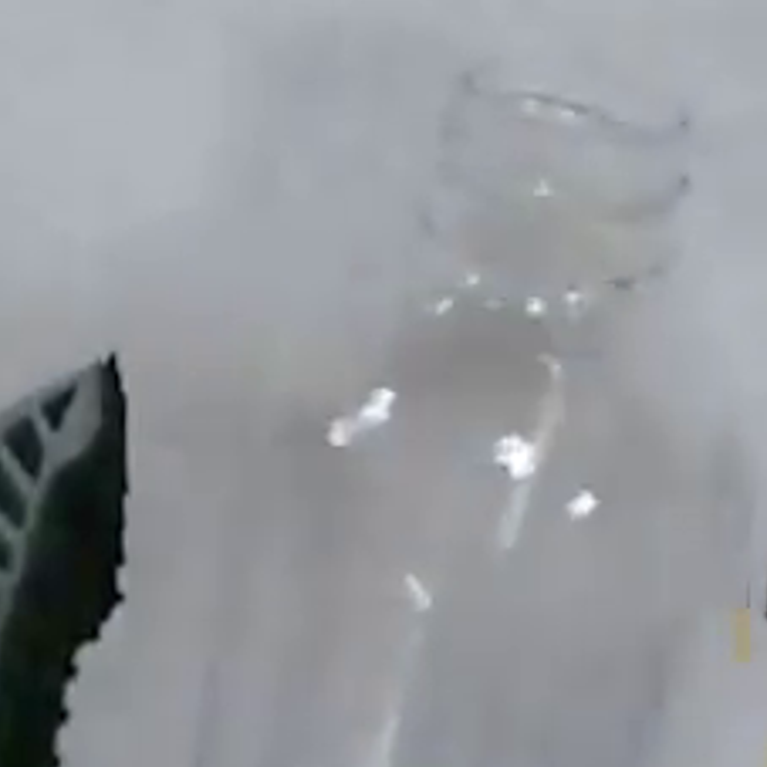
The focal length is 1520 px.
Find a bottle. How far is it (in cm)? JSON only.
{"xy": [481, 579], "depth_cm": 16.3}
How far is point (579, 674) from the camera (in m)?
0.17
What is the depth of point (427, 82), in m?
0.15
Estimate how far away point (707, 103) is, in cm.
14.4
